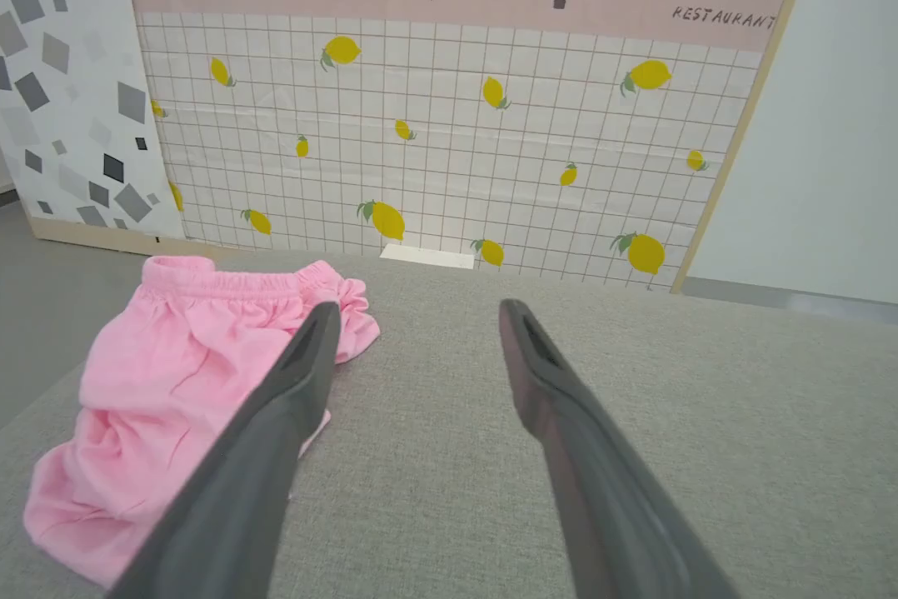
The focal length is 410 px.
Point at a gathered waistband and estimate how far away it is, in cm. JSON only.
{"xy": [173, 275], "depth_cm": 26.4}
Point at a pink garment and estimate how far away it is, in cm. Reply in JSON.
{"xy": [184, 351], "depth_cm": 23.4}
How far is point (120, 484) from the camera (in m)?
0.178
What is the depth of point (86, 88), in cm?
95.2
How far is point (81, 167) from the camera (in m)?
1.077
